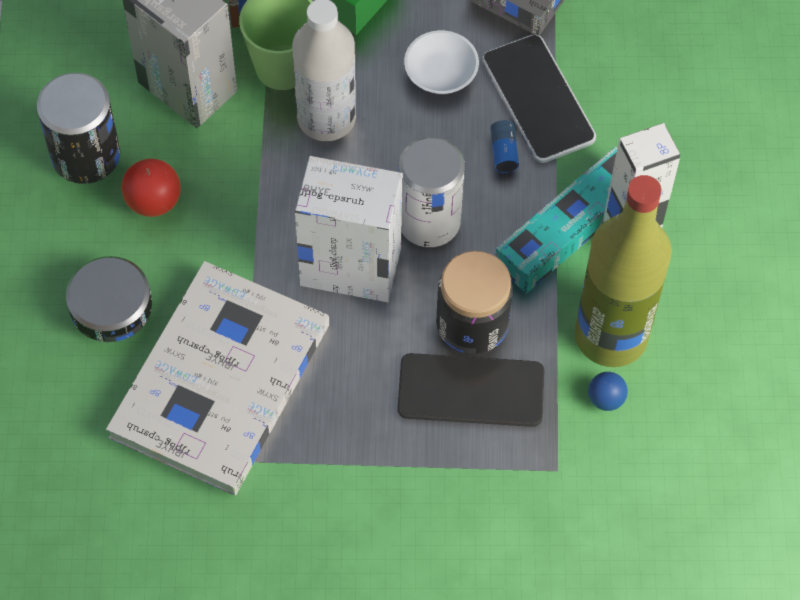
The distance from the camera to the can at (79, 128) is 2.14 m.
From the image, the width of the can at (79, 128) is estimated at 0.07 m.
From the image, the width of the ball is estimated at 0.04 m.
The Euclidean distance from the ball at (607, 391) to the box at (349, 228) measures 0.30 m.
